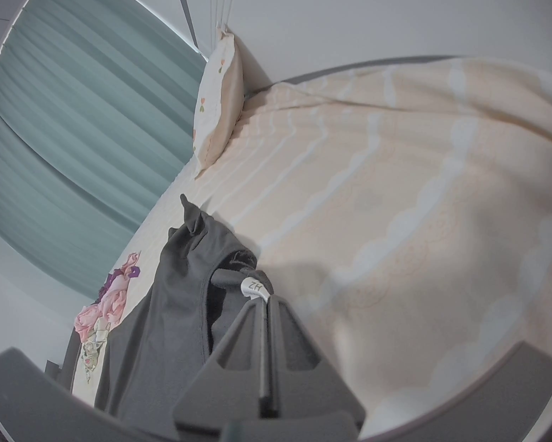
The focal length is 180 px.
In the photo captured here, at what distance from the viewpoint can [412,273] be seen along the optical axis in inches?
3.43

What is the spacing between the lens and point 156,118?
43.92 inches

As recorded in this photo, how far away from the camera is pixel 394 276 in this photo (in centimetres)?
9.3

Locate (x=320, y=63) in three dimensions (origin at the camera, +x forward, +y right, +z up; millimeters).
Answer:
(236, 79, 254)

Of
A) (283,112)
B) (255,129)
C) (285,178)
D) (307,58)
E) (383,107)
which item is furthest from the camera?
(255,129)

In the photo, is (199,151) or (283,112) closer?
(283,112)

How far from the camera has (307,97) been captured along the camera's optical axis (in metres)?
0.281

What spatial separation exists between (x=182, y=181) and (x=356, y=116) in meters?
0.726

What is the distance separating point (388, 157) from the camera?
0.442 feet

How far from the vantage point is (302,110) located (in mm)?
276

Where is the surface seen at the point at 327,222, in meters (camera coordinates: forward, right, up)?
(0.147, 0.041, -0.001)

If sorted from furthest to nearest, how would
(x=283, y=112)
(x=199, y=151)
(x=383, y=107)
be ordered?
1. (x=199, y=151)
2. (x=283, y=112)
3. (x=383, y=107)

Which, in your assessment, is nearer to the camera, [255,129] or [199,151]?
[255,129]

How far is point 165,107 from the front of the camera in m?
1.097

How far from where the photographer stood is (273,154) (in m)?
0.280

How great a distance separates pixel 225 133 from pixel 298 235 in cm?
46.3

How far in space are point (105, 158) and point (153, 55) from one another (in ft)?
3.026

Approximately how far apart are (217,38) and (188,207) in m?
0.587

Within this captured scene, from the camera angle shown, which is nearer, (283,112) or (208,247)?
(208,247)

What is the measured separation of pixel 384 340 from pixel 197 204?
0.399m

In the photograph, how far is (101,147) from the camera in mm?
1050

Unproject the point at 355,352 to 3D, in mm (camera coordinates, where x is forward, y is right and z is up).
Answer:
(83, 43, -69)

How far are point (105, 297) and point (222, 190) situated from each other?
0.532 metres
